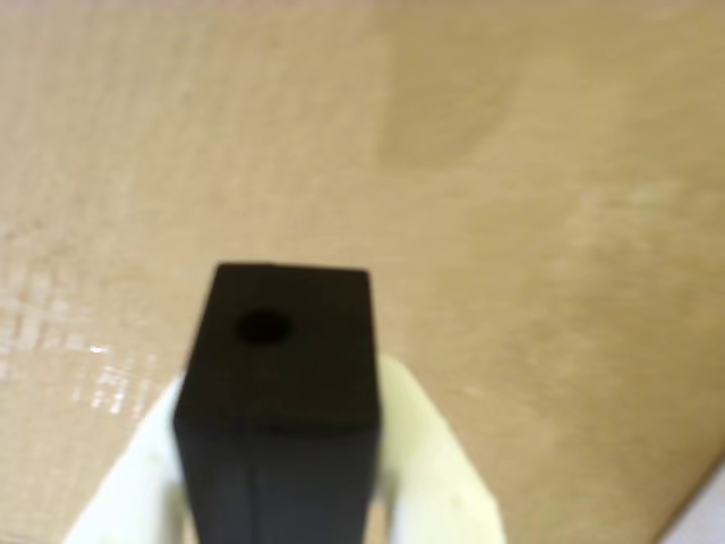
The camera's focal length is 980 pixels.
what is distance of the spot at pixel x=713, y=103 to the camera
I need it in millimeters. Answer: Its depth is about 160 millimetres.
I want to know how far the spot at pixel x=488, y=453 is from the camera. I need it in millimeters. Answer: The spot at pixel x=488, y=453 sits about 199 millimetres away.
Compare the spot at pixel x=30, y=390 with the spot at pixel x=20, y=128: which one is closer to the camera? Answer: It's the spot at pixel x=20, y=128.
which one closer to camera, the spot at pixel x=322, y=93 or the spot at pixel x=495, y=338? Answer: The spot at pixel x=322, y=93, it seems.
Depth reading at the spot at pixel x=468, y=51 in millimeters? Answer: I'd estimate 150 millimetres.
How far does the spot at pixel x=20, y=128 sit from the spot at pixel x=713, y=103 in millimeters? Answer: 112 millimetres or so.
